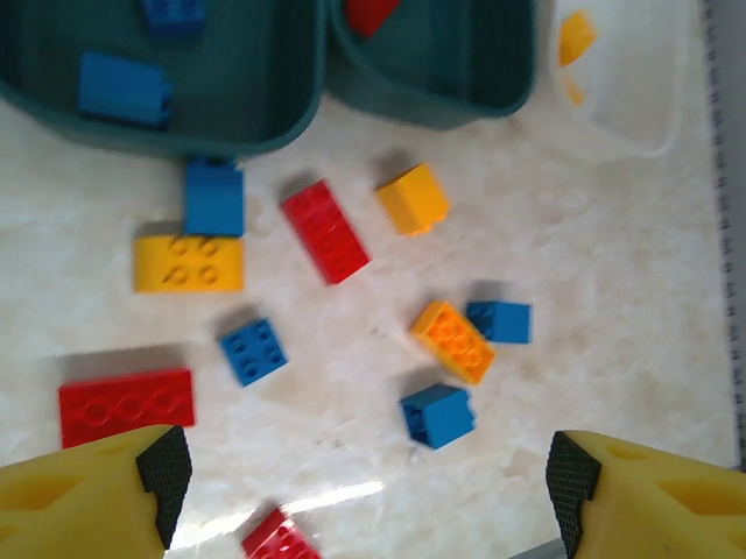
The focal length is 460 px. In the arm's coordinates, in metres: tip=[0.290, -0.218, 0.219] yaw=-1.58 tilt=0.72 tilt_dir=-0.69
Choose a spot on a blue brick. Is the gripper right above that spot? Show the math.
Blue brick: pixel (252, 348)
Going straight down, the gripper lands at: (201, 364)
Offset right in the picture ≈ 0.026 m
Offset up in the picture ≈ 0.010 m
Picture right, in the arm's axes = (cos(yaw), sin(yaw)) = (cos(-1.58), sin(-1.58)) = (-0.009, -1.000)
Picture up, in the arm's axes = (-sin(yaw), cos(yaw)) = (1.000, -0.009)
Move = offset right * picture right + offset up * picture up = 0.026 * (-0.009, -1.000) + 0.010 * (1.000, -0.009) = (0.010, -0.026) m
Target = tip + move = (0.290, -0.218) + (0.010, -0.026) = (0.300, -0.244) m
Distance to move = sqrt(0.010^2 + (-0.026)^2) = 0.028 m
Lined up (within 0.02 m)? 0.028 >= 0.02, so no
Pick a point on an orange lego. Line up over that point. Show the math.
Orange lego: pixel (441, 326)
Going straight down, the gripper lands at: (201, 364)
Offset right in the picture ≈ 0.163 m
Offset up in the picture ≈ 0.023 m
Picture right, in the arm's axes = (cos(yaw), sin(yaw)) = (cos(-1.58), sin(-1.58)) = (-0.009, -1.000)
Picture up, in the arm's axes = (-sin(yaw), cos(yaw)) = (1.000, -0.009)
Move = offset right * picture right + offset up * picture up = 0.163 * (-0.009, -1.000) + 0.023 * (1.000, -0.009) = (0.022, -0.163) m
Target = tip + move = (0.290, -0.218) + (0.022, -0.163) = (0.312, -0.381) m
Distance to move = sqrt(0.022^2 + (-0.163)^2) = 0.164 m
Lined up before the move (within 0.02 m)? 0.164 >= 0.02, so no
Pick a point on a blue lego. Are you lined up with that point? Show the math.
Blue lego: pixel (438, 416)
Going straight down, the gripper lands at: (201, 364)
Offset right in the picture ≈ 0.152 m
Offset up in the picture ≈ -0.039 m
Picture right, in the arm's axes = (cos(yaw), sin(yaw)) = (cos(-1.58), sin(-1.58)) = (-0.009, -1.000)
Picture up, in the arm's axes = (-sin(yaw), cos(yaw)) = (1.000, -0.009)
Move = offset right * picture right + offset up * picture up = 0.152 * (-0.009, -1.000) + (-0.039) * (1.000, -0.009) = (-0.040, -0.152) m
Target = tip + move = (0.290, -0.218) + (-0.040, -0.152) = (0.250, -0.370) m
Distance to move = sqrt((-0.040)^2 + (-0.152)^2) = 0.157 m
Lined up (within 0.02 m)? 0.157 >= 0.02, so no
